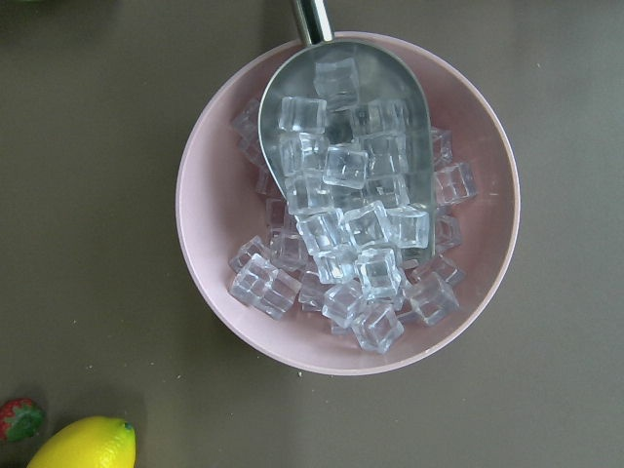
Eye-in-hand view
Which one is more in the foreground, the point at (71, 374) or the metal scoop @ (336, 117)? Looks like the metal scoop @ (336, 117).
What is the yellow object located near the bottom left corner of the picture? A lemon
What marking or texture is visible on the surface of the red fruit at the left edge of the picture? Small seed-like specks
When you look at this picture and think about how far things are from the camera, which would you say is nearer, the point at (268, 207) or the pink bowl @ (211, 136)? The pink bowl @ (211, 136).
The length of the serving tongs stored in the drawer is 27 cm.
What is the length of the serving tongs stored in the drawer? 27 cm
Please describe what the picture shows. The picture shows a pink bowl of clear ice-like cubes with a metal scoop resting in it on a grey-brown surface, with a lemon and a strawberry at the lower left.
